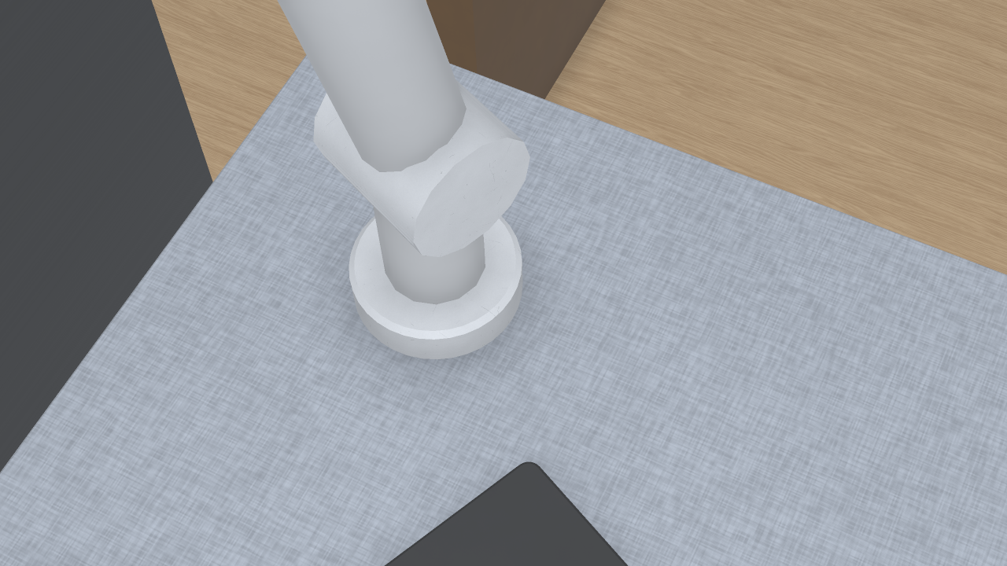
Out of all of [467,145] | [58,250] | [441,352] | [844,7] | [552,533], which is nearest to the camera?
[467,145]

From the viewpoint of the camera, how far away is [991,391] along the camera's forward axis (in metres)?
0.951

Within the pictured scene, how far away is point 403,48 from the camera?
72.7 centimetres

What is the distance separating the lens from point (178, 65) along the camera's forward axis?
2.293m

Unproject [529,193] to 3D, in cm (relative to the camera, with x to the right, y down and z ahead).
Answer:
(1.8, -6.3, 104.1)

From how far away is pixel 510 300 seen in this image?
0.960 metres

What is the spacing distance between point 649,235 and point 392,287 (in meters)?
0.186

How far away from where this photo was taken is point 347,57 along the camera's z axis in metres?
0.717

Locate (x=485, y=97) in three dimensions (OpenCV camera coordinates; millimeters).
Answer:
(-13, -137, 1087)

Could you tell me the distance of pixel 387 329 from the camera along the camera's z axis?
953 millimetres

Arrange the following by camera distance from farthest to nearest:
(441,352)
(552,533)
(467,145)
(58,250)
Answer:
(58,250)
(441,352)
(552,533)
(467,145)

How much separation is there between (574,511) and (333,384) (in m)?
0.183

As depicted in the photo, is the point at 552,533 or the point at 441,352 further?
the point at 441,352

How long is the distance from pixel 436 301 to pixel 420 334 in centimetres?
2.4

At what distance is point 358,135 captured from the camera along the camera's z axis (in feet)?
2.619

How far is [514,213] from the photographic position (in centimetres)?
103.3

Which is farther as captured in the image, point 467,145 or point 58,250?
point 58,250

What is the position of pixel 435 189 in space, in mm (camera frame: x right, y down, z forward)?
(-37, -52, 812)

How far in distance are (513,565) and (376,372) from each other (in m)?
0.166

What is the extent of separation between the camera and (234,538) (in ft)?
2.994

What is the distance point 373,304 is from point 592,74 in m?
1.366

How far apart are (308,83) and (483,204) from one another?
29.0cm

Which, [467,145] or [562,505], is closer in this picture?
[467,145]
